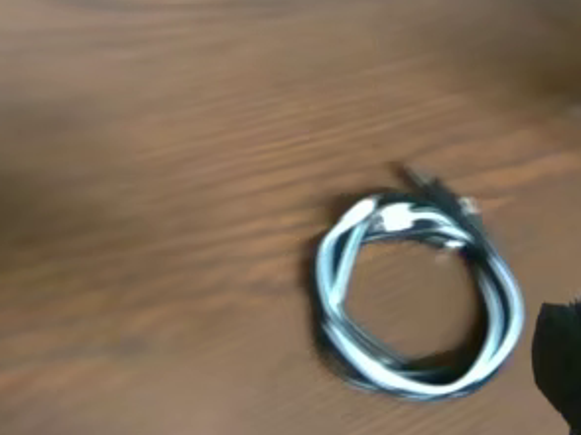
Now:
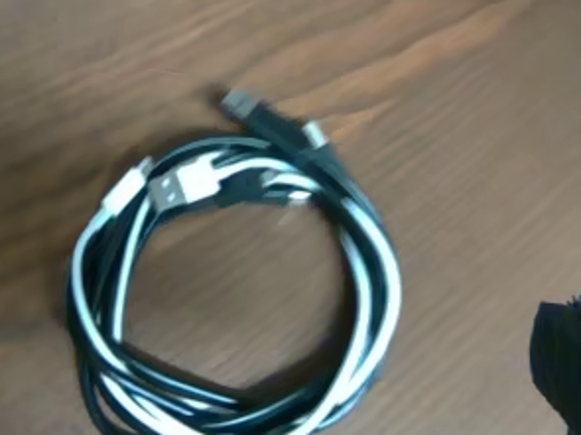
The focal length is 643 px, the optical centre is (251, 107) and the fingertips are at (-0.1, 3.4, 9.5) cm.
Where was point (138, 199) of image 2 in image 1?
[366, 219]
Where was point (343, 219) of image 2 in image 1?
[483, 264]
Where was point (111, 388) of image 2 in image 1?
[337, 335]
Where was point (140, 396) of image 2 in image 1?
[354, 344]
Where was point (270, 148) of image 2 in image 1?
[440, 208]
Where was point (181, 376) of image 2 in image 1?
[375, 341]
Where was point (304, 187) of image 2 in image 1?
[459, 238]
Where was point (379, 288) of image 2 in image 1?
[506, 312]
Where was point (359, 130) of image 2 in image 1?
[489, 212]
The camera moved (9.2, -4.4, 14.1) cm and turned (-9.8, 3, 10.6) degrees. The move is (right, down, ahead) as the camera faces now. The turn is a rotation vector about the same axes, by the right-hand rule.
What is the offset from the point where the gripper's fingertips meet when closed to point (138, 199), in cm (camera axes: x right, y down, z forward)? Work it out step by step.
In image 1: (366, 219)
Lens distortion: small
Corrected for the turn = (366, 219) rotated by (9.8, -3, -10.6) degrees = (339, 89)
Shift in x = 339 - 138 = 201 px
Pixels from centre = 339 - 251 = 88 px
Depth = (focal length × move right - pixels from centre × move ahead) / shift = (643 × 9.2 - 88 × 14.1) / 201 = (5915.6 - 1240.8) / 201 = 4674.8 / 201 = 23.3 cm
Right of the camera = (x - centre x) × depth / focal length = (138 - 251) × 23.3 / 643 = -4.1 cm
Down from the camera = (y - centre y) × depth / focal length = (199 - 107) × 23.3 / 643 = 3.3 cm
From the fingertips = (right, down, depth) - fingertips = (-4.1, 3.3, 23.3) - (-0.1, 3.4, 9.5) = (-4.0, -0.1, 13.8) cm
Is that point where the fingertips would close? no
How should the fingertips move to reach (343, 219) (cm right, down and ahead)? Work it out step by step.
In image 1: (483, 264)
Lens distortion: small
Corrected for the turn = (483, 264) rotated by (9.8, -3, -10.6) degrees = (455, 110)
Shift in x = 455 - 343 = 112 px
Pixels from centre = 455 - 251 = 204 px
Depth = (focal length × move right - pixels from centre × move ahead) / shift = (643 × 9.2 - 204 × 14.1) / 112 = (5915.6 - 2876.4) / 112 = 3039.2 / 112 = 27.1 cm
Right of the camera = (x - centre x) × depth / focal length = (343 - 251) × 27.1 / 643 = 3.9 cm
Down from the camera = (y - centre y) × depth / focal length = (219 - 107) × 27.1 / 643 = 4.7 cm
From the fingertips = (right, down, depth) - fingertips = (3.9, 4.7, 27.1) - (-0.1, 3.4, 9.5) = (4.0, 1.3, 17.6) cm
Is that point where the fingertips would close? no
